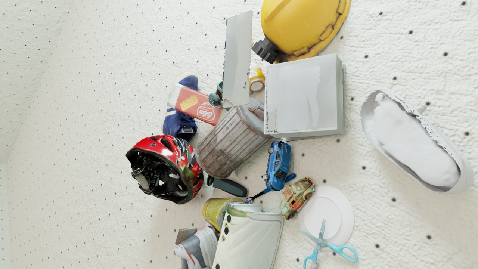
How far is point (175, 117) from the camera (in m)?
1.037
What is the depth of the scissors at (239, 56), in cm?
98.5
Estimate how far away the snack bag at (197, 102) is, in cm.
99.9
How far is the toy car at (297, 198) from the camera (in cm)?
76.6
